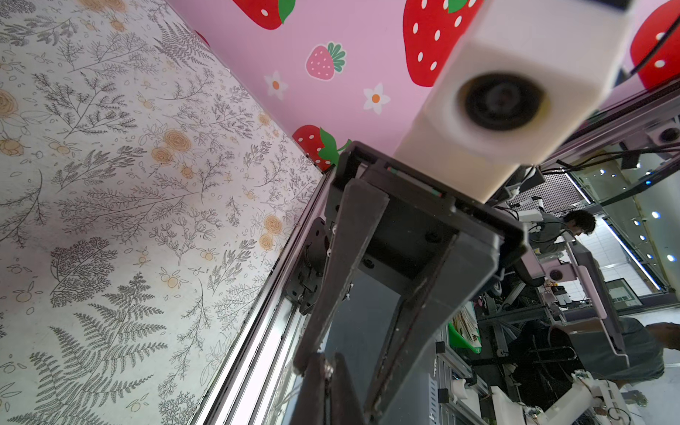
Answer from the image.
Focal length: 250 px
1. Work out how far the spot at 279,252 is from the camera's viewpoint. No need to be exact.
45 centimeters
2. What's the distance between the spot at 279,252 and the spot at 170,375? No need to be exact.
22 centimeters
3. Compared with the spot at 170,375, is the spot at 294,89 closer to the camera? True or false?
False
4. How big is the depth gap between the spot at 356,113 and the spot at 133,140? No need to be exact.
28 centimeters
